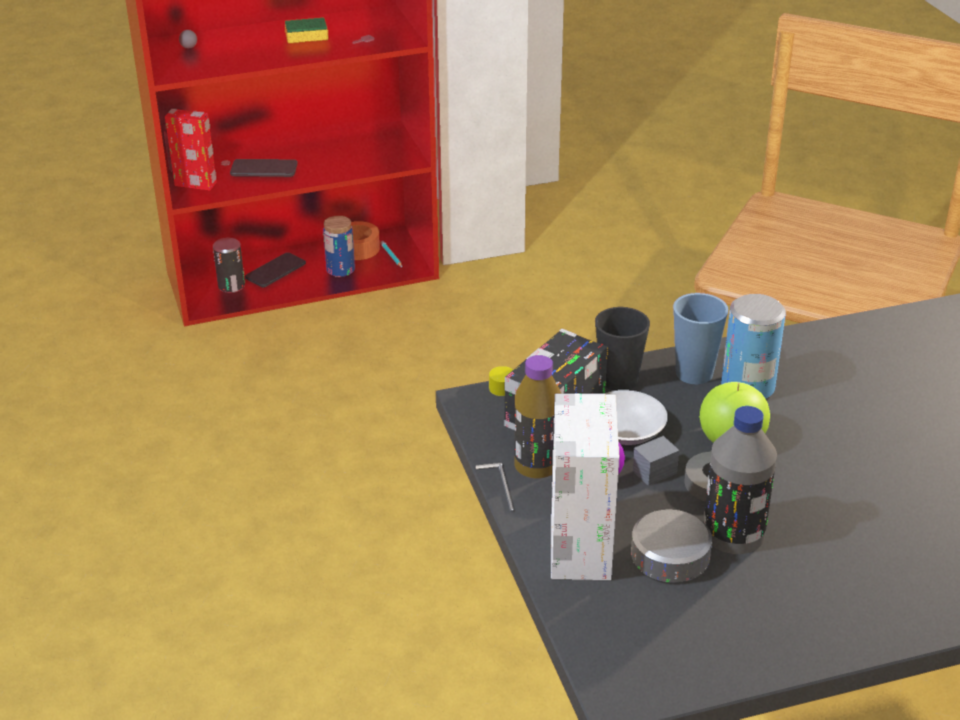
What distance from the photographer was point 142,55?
314.5cm

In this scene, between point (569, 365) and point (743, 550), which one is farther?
point (569, 365)

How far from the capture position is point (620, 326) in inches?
72.99

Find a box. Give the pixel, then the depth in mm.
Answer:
(584,486), 1502 mm

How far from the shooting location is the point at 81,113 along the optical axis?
4440mm

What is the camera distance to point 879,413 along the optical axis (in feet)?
5.937

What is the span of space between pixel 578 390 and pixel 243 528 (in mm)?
1350

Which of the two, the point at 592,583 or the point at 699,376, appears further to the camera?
the point at 699,376

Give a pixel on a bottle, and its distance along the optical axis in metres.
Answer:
(535, 419), 1.663 metres

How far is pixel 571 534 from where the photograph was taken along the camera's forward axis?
5.057ft

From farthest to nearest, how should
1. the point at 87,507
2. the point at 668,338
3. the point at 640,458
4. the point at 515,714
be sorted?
1. the point at 668,338
2. the point at 87,507
3. the point at 515,714
4. the point at 640,458

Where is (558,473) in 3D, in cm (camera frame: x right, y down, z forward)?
(7.9, 11.5, 149.3)

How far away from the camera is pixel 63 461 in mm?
3121

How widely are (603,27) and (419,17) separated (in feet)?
5.650

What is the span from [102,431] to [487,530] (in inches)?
35.07

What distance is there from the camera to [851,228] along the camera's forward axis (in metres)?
2.984

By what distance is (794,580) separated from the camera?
5.174 feet

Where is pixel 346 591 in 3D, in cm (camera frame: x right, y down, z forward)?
(-25.3, 43.9, 280.5)

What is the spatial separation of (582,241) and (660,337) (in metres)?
0.462
